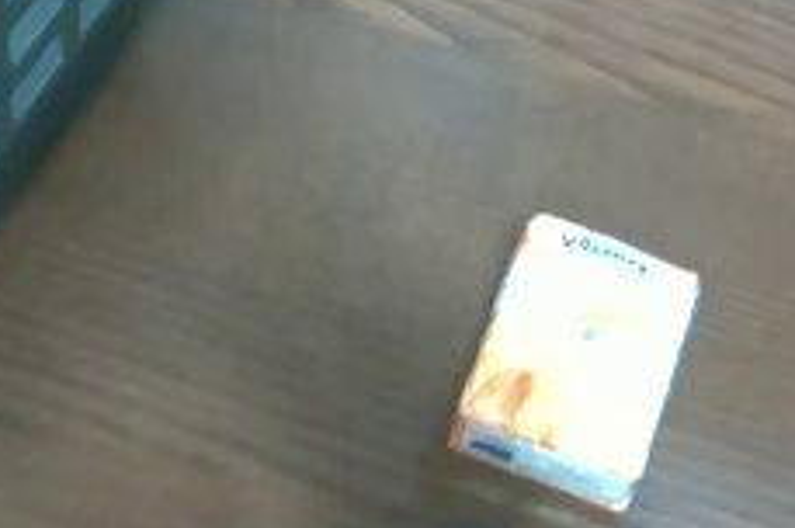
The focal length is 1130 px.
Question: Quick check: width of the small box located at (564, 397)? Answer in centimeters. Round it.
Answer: Around 5 centimeters.

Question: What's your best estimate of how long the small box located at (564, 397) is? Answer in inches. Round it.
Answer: Around 3 inches.

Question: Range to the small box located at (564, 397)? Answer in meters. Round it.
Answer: Around 0.30 meters.

